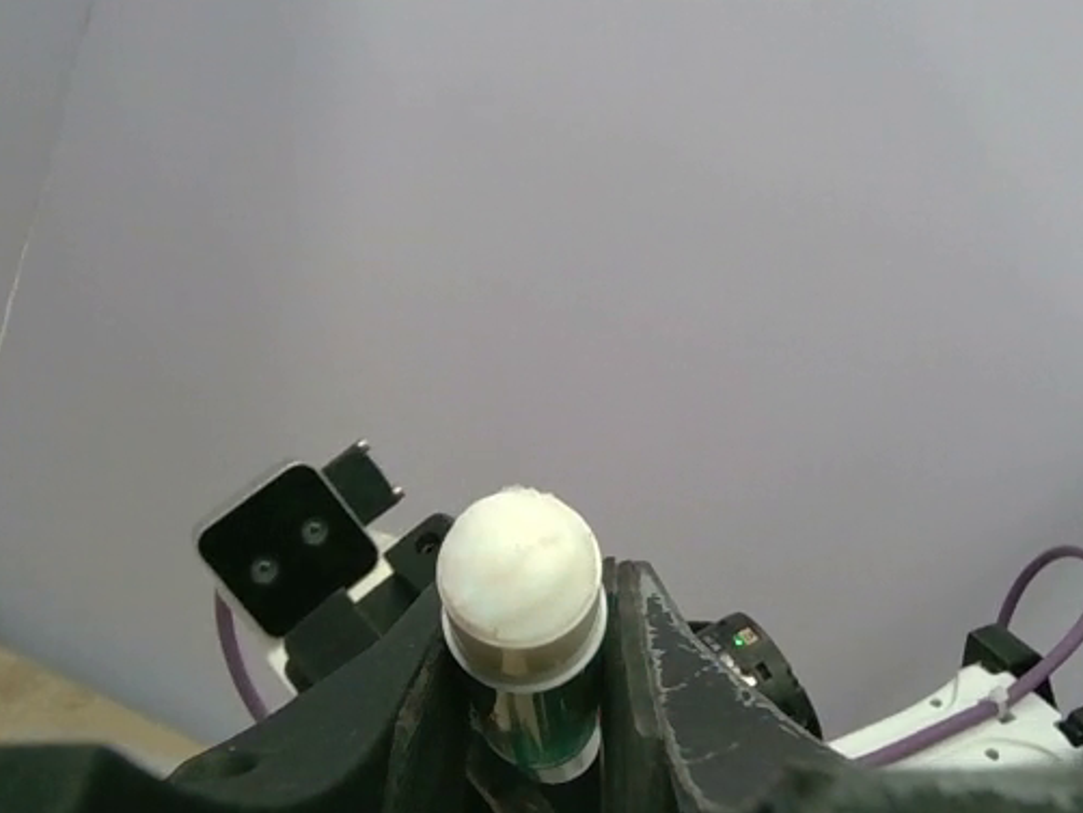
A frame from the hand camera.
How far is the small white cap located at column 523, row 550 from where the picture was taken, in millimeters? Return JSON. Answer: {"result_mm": 103}
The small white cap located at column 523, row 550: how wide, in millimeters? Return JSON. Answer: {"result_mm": 19}
